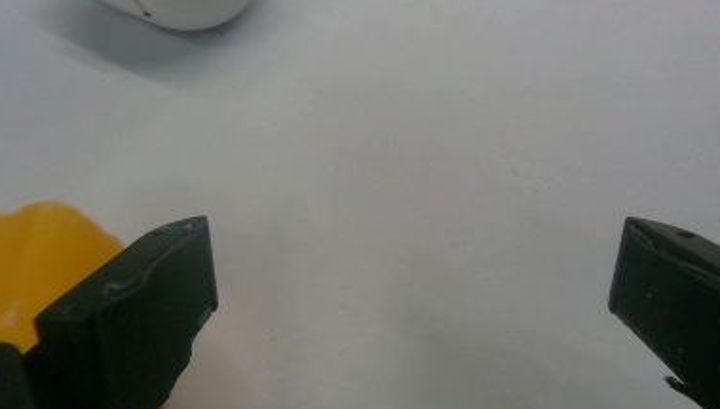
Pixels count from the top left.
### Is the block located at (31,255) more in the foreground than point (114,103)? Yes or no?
yes

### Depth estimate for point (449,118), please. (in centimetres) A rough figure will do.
20cm

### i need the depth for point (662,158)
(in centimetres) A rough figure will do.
18cm

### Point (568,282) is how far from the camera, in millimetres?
154mm

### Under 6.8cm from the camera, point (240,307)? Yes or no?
no

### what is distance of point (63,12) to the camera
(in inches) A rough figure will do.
10in

